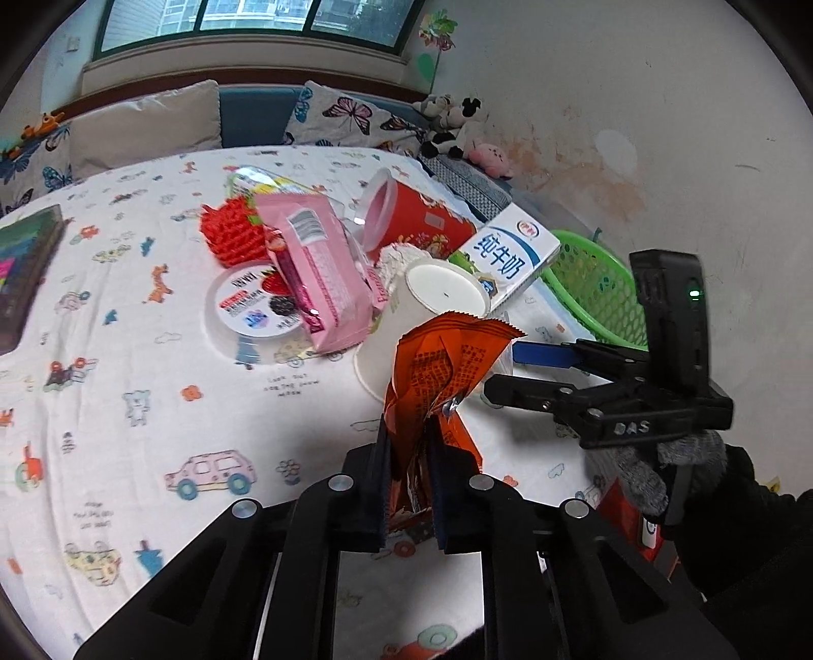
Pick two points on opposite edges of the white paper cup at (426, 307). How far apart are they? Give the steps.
Real size ≈ 10.0 cm
Endpoints: (354, 367), (468, 273)
Apparent size = √((468 − 354)² + (367 − 273)²) = 148 px
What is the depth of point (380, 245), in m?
0.272
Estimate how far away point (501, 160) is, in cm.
113.6
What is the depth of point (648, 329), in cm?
16.9
